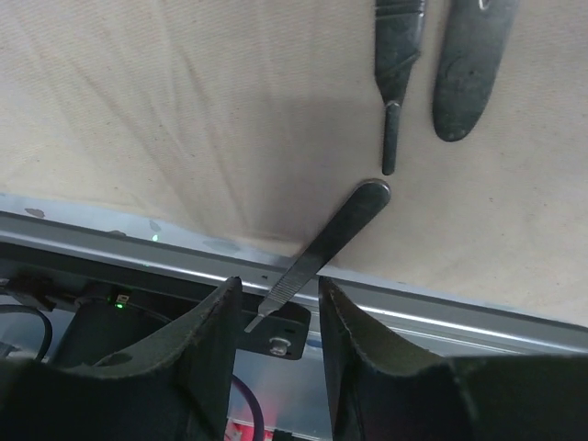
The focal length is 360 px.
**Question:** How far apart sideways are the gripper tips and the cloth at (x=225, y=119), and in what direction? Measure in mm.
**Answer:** Left: 13 millimeters

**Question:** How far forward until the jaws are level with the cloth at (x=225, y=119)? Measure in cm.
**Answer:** Roughly 0.8 centimeters

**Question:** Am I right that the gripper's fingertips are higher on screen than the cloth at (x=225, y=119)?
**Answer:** No

